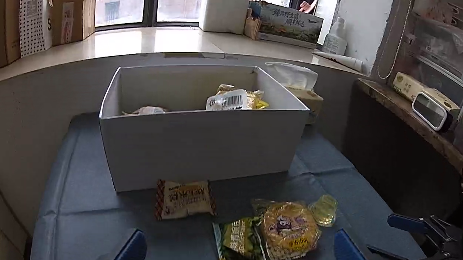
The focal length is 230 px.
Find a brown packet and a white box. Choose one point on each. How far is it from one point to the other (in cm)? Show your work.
Brown packet: pixel (184, 198), depth ~ 28.5 cm
White box: pixel (201, 144), depth ~ 29.0 cm
Difference in the image plane ~ 7.3 cm
Depth difference = 29.0 - 28.5 = 0.5 cm
Total distance = sqrt(difference in the image plane**2 + depth difference**2) = sqrt(7.3**2 + 0.5**2) = 7.3 cm
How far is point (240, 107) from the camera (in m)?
0.321
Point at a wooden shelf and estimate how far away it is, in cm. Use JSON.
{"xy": [423, 125], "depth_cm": 46.8}
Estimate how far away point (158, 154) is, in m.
0.276
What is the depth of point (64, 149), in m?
0.337
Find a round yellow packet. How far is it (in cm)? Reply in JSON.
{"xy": [288, 230], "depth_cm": 27.3}
